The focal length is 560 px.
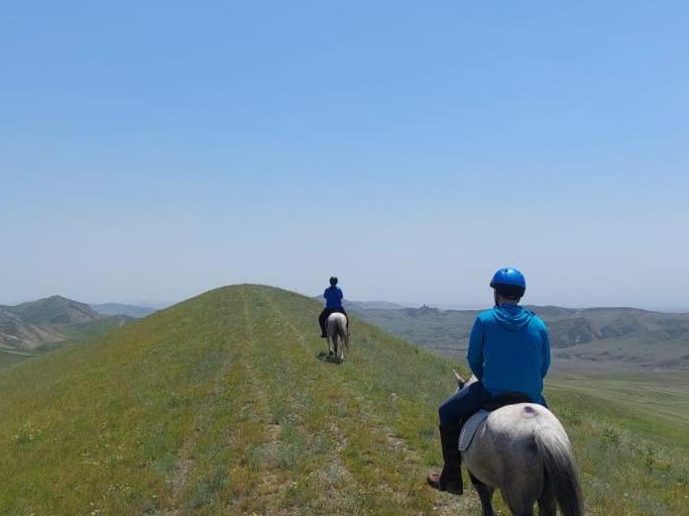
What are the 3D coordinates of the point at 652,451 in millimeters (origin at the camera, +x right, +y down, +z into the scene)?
(9114, 5761, 16705)

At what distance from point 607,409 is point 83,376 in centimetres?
5153

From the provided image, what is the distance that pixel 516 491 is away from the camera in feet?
23.3

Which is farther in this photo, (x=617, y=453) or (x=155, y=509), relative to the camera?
(x=617, y=453)

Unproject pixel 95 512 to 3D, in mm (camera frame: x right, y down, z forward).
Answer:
(-5169, 5313, 11608)

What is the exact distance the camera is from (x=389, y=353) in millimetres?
31525

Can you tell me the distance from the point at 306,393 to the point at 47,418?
10.6 m

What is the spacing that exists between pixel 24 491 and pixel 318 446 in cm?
721

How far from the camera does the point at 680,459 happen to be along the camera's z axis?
55.4 feet

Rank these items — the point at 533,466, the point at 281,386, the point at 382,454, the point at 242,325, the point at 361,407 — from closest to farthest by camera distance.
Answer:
the point at 533,466
the point at 382,454
the point at 361,407
the point at 281,386
the point at 242,325

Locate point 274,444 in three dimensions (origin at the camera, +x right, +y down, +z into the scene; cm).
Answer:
(-183, 485, 1450)

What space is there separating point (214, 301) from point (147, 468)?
44.1m

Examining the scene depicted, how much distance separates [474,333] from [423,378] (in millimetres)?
17279

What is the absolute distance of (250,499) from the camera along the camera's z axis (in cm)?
1121

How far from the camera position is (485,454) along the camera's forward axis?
7702 mm

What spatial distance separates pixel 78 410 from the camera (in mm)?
22006

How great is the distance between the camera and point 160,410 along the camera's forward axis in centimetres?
1923

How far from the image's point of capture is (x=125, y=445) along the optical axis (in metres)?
16.0

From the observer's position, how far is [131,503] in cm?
1182

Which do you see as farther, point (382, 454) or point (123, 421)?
point (123, 421)

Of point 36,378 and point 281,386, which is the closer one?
point 281,386

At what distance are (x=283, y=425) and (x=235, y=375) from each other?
736cm

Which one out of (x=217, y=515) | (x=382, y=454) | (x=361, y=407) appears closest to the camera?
(x=217, y=515)
